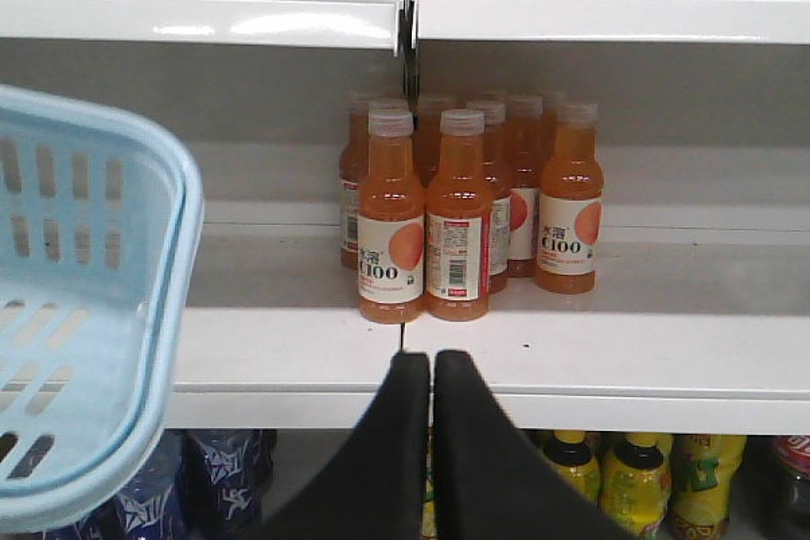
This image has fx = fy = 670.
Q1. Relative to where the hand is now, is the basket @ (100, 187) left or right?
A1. left

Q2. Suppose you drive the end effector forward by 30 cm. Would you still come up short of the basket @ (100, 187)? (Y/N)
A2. N

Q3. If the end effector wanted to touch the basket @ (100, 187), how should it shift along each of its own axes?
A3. left by 16.8 cm, down by 3.2 cm, forward by 23.5 cm

